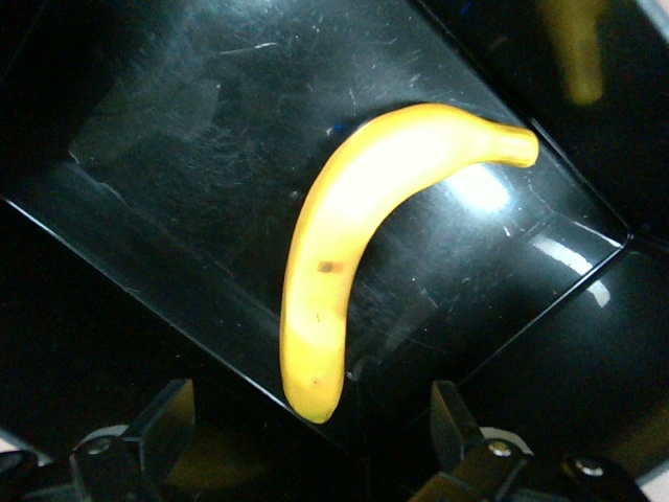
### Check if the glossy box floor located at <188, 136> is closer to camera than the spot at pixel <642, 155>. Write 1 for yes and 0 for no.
0

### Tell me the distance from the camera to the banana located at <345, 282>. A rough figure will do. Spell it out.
one hundred ninety-one millimetres

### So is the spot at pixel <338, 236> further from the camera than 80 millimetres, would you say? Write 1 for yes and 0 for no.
1

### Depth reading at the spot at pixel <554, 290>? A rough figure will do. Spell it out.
two hundred twenty-nine millimetres

